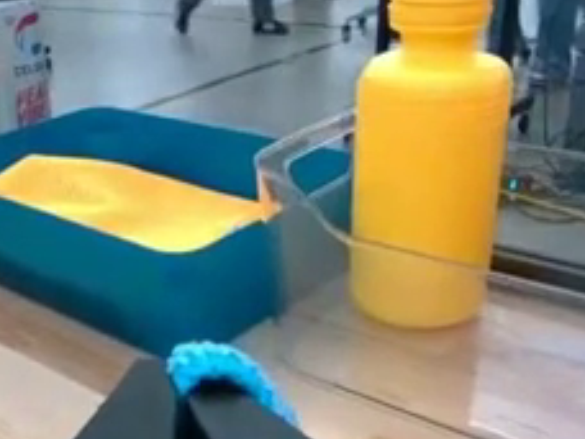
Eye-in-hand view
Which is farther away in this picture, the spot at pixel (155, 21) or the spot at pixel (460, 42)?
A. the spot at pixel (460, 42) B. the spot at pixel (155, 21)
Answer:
B.
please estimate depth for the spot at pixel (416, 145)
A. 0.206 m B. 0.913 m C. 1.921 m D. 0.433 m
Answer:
D.
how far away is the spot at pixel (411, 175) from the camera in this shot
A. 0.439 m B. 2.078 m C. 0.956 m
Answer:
A.
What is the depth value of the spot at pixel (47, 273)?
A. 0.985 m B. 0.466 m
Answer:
B.
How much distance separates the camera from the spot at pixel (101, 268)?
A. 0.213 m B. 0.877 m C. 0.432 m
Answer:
C.
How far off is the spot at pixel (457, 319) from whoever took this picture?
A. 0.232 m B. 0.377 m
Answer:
B.
